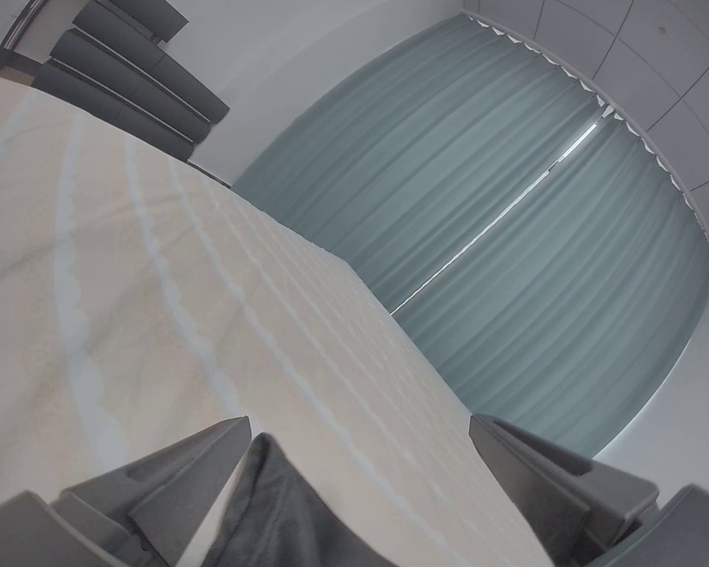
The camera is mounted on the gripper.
- camera to pixel [225, 396] distance pls
- The distance from the camera to pixel [225, 396] comes out to 125 millimeters.
- Camera distance of pixel [326, 272]?
- From the lens, pixel [326, 272] is about 633 millimeters away.
- Estimate depth: pixel [387, 505].
- The distance between the lens and pixel [387, 505] is 144 millimeters.
